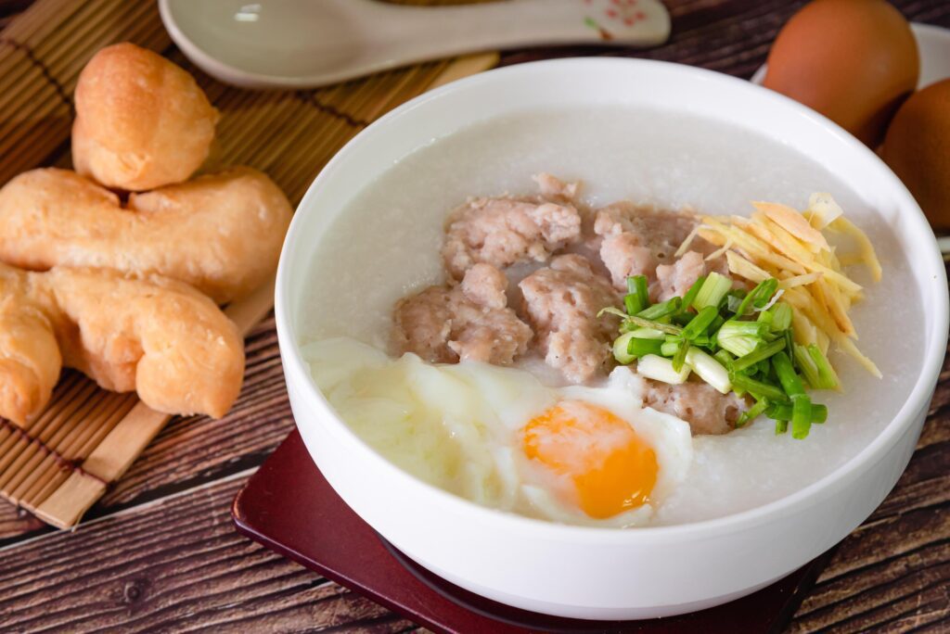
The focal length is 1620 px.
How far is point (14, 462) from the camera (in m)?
0.473
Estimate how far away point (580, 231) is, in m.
0.439
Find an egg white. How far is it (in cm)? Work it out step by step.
Position in the image: (482, 426)
Opposite edges: (314, 381), (685, 475)
Size in the image = sqrt((685 - 314)^2 + (475 - 381)^2) = 383 px
Physical size: about 9.1 cm
Distance from the camera = focal length * physical size / size in the image = 1620 * 9.1 / 383 = 38.5 cm
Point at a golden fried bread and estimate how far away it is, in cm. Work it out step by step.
Position in the image: (139, 120)
Opposite edges: (89, 60), (188, 175)
Size in the image = sqrt((188 - 89)^2 + (175 - 60)^2) = 152 px
Physical size: about 4.6 cm
Distance from the camera = focal length * physical size / size in the image = 1620 * 4.6 / 152 = 49.0 cm
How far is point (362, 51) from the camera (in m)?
0.589
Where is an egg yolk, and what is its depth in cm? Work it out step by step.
Position in the image: (593, 456)
Opposite edges: (536, 416), (648, 496)
Size in the image = sqrt((648 - 536)^2 + (496 - 416)^2) = 138 px
Physical size: about 3.2 cm
Distance from the camera = focal length * physical size / size in the image = 1620 * 3.2 / 138 = 37.6 cm
